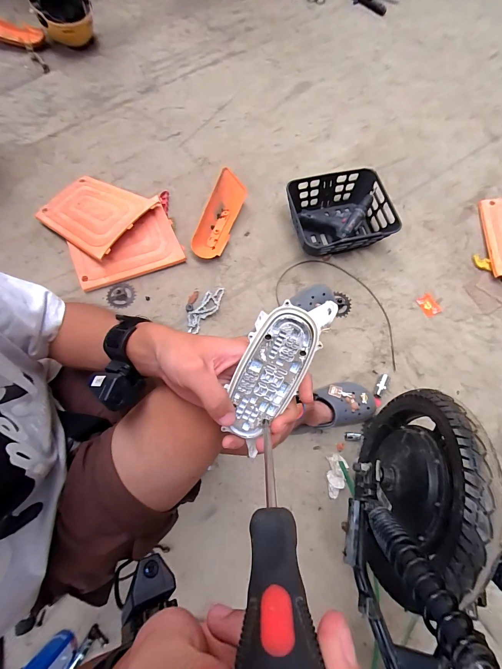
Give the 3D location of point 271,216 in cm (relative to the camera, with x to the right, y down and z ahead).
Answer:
(7.2, -42.5, 104.7)

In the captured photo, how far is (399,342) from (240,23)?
1.649 meters

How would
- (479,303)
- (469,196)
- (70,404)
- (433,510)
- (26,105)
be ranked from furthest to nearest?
1. (26,105)
2. (469,196)
3. (479,303)
4. (433,510)
5. (70,404)

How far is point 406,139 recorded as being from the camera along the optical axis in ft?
3.823

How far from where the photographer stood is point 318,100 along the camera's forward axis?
121.7 cm

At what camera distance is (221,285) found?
943mm

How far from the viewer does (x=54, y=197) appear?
101.8 cm

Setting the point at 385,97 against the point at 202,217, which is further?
the point at 385,97

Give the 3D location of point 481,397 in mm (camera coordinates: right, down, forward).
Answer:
(685, 188, 866)

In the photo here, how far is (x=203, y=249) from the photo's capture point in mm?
976

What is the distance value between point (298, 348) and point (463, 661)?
0.347m

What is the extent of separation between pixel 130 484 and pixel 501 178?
5.201 ft

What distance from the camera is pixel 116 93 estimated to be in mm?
1235

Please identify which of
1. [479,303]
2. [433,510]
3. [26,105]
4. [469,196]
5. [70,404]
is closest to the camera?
[70,404]

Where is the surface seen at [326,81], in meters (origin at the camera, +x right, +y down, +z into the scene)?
(0.323, -1.088, 1.253)

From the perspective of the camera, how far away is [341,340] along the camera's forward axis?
904 mm

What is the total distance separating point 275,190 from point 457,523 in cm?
106.1

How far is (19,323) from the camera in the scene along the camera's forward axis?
1.032 feet

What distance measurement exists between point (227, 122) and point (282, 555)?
1.392 meters

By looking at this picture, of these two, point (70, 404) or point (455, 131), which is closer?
point (70, 404)

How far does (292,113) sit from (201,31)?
0.641m

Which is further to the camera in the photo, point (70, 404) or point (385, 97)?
point (385, 97)

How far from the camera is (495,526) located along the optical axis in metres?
0.403
